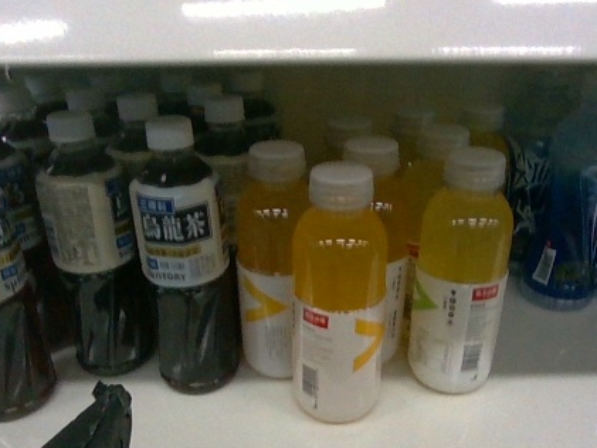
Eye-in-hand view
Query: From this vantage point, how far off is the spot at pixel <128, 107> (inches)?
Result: 17.5 in
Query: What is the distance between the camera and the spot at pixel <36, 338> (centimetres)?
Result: 41.0 cm
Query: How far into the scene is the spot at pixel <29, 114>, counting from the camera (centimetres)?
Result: 48.9 cm
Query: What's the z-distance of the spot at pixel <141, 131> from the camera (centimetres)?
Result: 45.1 cm
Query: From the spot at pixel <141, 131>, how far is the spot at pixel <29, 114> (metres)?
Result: 0.113 m
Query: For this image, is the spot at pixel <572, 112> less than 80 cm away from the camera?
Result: yep
